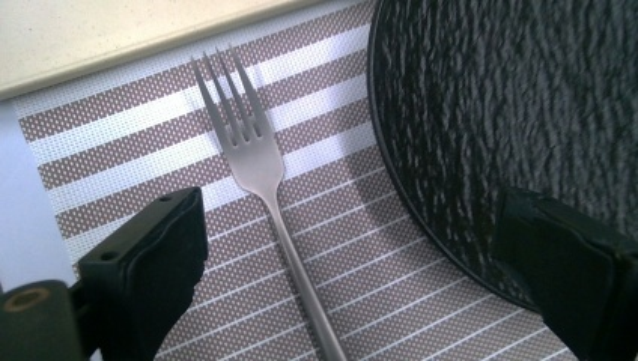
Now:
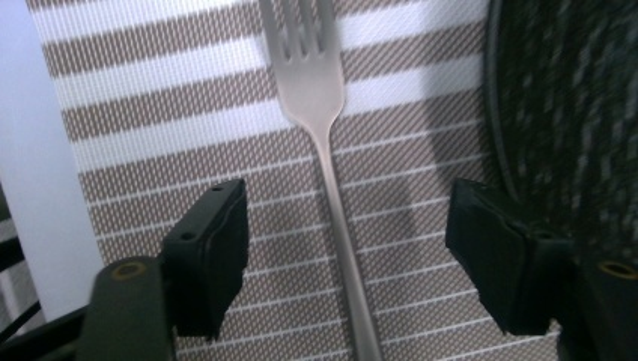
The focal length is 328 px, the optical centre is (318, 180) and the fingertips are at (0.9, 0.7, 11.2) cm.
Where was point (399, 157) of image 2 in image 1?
[334, 203]
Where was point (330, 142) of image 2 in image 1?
[278, 201]
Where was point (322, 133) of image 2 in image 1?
[271, 195]
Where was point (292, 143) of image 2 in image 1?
[249, 208]
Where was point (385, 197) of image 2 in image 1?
[331, 237]
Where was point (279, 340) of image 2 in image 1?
out of view
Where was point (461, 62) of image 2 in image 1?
[364, 126]
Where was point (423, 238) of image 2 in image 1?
[369, 264]
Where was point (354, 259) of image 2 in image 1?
[314, 291]
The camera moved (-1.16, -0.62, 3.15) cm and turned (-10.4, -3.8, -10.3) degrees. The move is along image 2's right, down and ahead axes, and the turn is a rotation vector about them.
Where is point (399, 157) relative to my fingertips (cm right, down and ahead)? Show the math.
Same point in image 1: (334, 203)
Lens distortion: small
Corrected for the turn = (334, 203) rotated by (10.4, 3.8, 10.3) degrees = (357, 148)
Shift in x = 357 - 399 = -42 px
Pixels from centre = 357 - 318 = 39 px
Depth = (focal length * move right - pixels from centre * move ahead) / shift = (328 * (-1.16) - 39 * 3.15) / (-42) = (-380.48 - 122.85) / (-42) = -503.33 / (-42) = 12.0 cm
Right of the camera = (x - centre x) * depth / focal length = (399 - 318) * 12.0 / 328 = 3.0 cm
Down from the camera = (y - centre y) * depth / focal length = (157 - 180) * 12.0 / 328 = -0.8 cm
From the fingertips = (right, down, depth) - fingertips = (3.0, -0.8, 12.0) - (0.9, 0.7, 11.2) = (2.1, -1.5, 0.8) cm
Would closing now pinch that exact spot? maybe
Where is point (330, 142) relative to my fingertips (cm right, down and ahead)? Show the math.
Same point in image 1: (278, 201)
Lens distortion: small
Corrected for the turn = (278, 201) rotated by (10.4, 3.8, 10.3) degrees = (302, 136)
Shift in x = 302 - 330 = -28 px
Pixels from centre = 302 - 318 = -16 px
Depth = (focal length * move right - pixels from centre * move ahead) / shift = (328 * (-1.16) - (-16) * 3.15) / (-28) = (-380.48 - (-50.4)) / (-28) = -330.08 / (-28) = 11.8 cm
Right of the camera = (x - centre x) * depth / focal length = (330 - 318) * 11.8 / 328 = 0.4 cm
Down from the camera = (y - centre y) * depth / focal length = (142 - 180) * 11.8 / 328 = -1.4 cm
From the fingertips = (right, down, depth) - fingertips = (0.4, -1.4, 11.8) - (0.9, 0.7, 11.2) = (-0.5, -2.1, 0.6) cm
Would closing now pinch that exact spot? maybe
